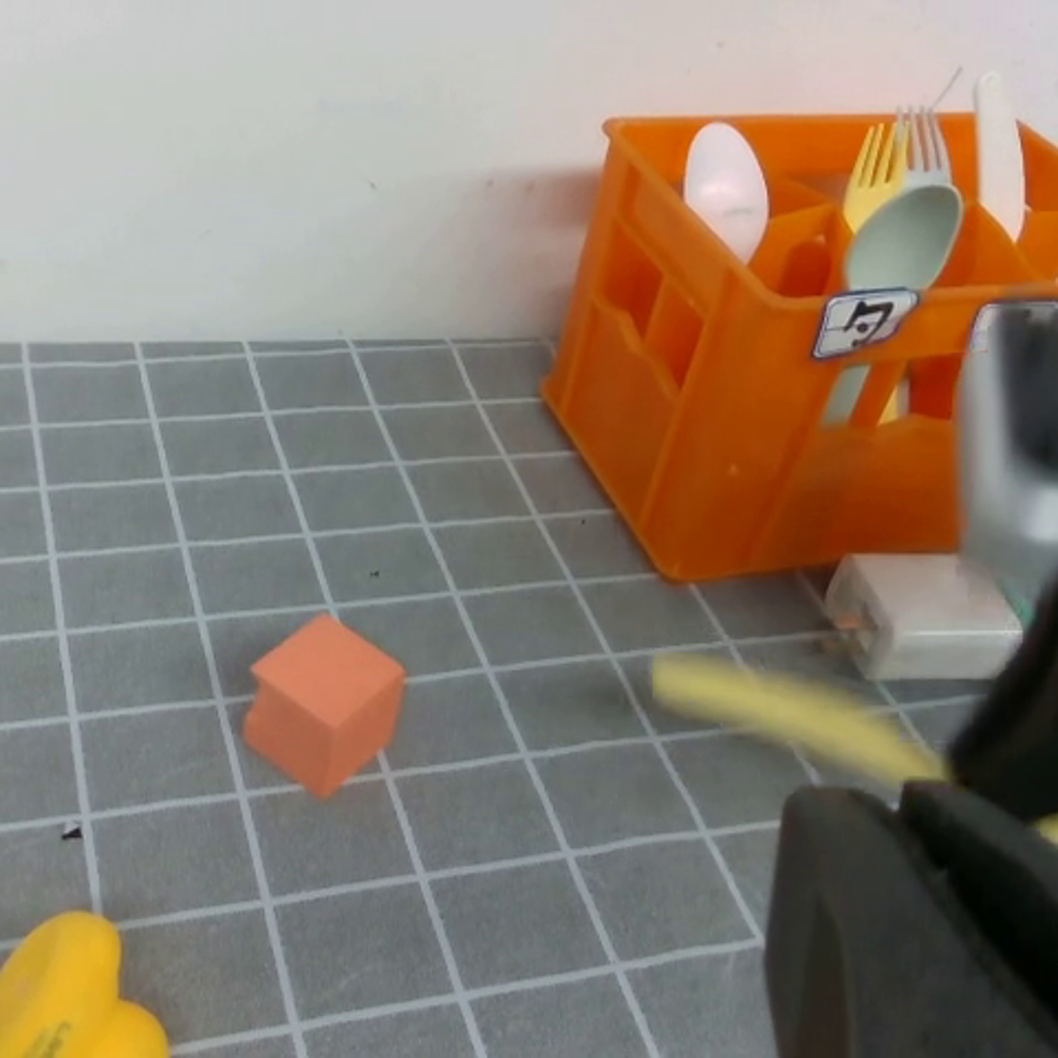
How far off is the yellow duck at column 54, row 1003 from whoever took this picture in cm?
The camera is separated from the yellow duck at column 54, row 1003 by 33.9 cm.

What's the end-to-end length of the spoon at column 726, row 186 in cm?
In real life, the spoon at column 726, row 186 is about 4.2 cm long.

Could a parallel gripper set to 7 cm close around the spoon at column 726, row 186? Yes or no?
Yes.

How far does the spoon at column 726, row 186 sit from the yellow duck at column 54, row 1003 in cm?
The Euclidean distance from the yellow duck at column 54, row 1003 to the spoon at column 726, row 186 measures 37.6 cm.

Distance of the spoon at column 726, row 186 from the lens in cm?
The estimated depth of the spoon at column 726, row 186 from the camera is 51.2 cm.

